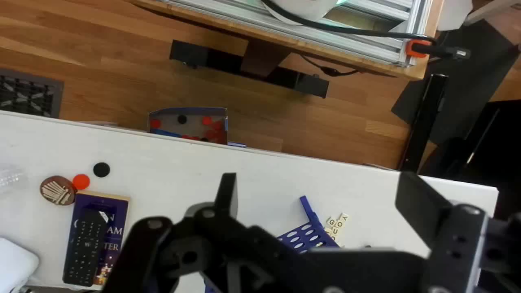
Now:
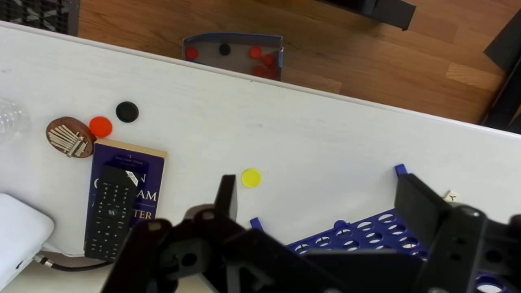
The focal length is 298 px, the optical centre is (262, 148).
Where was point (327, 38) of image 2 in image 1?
[268, 106]
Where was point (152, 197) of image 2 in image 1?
[118, 232]
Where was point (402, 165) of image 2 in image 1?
[304, 196]
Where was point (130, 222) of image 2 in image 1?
[101, 253]
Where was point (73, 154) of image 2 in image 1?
[59, 203]
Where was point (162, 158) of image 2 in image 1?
[126, 201]
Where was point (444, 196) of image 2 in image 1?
[339, 217]
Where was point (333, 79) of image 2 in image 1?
[276, 137]
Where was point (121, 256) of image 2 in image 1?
on the gripper
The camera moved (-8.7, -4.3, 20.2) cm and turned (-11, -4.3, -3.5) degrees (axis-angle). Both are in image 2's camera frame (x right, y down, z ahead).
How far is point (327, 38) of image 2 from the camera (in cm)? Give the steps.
Same point in image 1: (268, 106)
Lens distortion: small
With the camera's turn undone = (268, 106) rotated by (11, 4.3, 3.5) degrees = (296, 46)
Parallax in x = 296 - 327 = -31 px
Pixels from centre = 296 - 262 = 34 px
Depth = (focal length × move right - pixels from centre × move ahead) / parallax = (298 × (-8.7) - 34 × 20.2) / (-31) = (-2592.6 - 686.8) / (-31) = -3279.4 / (-31) = 105.8 cm
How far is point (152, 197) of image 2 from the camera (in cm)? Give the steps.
Same point in image 1: (118, 232)
Lens distortion: small
With the camera's turn undone = (118, 232) rotated by (11, 4.3, 3.5) degrees = (146, 163)
Parallax in y = 163 - 197 = -34 px
Pixels from centre = 163 - 148 = 15 px
Depth = (focal length × move down - pixels from centre × move ahead) / parallax = (298 × (-4.3) - 15 × 20.2) / (-34) = (-1281.4 - 303) / (-34) = -1584.4 / (-34) = 46.6 cm
